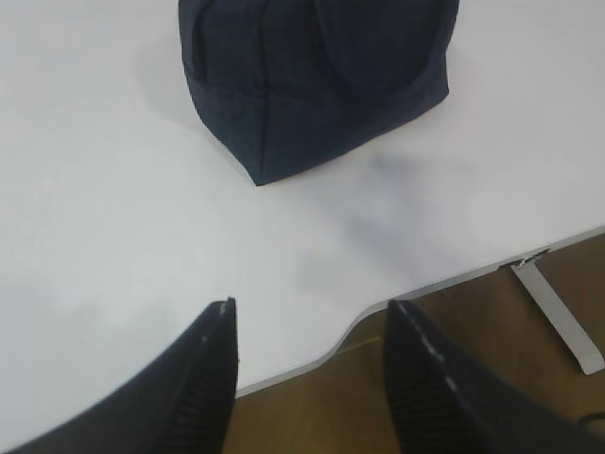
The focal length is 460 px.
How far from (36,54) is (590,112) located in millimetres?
560

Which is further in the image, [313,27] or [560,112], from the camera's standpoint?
[560,112]

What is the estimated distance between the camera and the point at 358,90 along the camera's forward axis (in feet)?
1.081

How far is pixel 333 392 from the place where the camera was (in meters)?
0.967

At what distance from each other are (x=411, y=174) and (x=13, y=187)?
32.8 cm

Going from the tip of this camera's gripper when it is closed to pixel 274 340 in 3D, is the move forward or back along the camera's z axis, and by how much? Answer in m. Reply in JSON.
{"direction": "forward", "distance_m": 0.184}

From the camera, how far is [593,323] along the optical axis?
1.062 metres

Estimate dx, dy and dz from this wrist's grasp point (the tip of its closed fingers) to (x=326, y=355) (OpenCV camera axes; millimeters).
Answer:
(13, 61, 181)

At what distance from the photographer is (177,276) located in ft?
1.090

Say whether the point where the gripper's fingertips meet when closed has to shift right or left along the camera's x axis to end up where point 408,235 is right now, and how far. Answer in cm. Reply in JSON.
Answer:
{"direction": "right", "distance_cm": 7.9}

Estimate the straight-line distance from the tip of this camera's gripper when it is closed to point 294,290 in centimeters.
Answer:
20.6

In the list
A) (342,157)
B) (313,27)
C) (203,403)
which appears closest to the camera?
(203,403)

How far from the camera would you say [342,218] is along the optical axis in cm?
36.4

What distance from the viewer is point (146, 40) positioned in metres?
0.512

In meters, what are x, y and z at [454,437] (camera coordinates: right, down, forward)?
(0.028, 0.042, 0.087)

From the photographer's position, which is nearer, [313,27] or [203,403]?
[203,403]

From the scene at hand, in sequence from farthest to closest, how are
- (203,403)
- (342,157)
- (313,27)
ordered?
(342,157)
(313,27)
(203,403)

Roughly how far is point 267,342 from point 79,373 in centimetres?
11.7

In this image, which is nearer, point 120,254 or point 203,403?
point 203,403

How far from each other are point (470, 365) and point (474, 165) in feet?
1.095

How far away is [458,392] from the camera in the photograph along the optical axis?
0.085 metres

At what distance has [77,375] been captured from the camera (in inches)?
11.44

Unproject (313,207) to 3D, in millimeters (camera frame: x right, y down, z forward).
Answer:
(8, -3, 370)

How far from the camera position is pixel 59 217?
36.5 cm

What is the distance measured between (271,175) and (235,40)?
0.111 m

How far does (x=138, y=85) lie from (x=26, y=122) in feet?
0.346

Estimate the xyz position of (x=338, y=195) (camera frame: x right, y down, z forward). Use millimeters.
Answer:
(29, -13, 378)
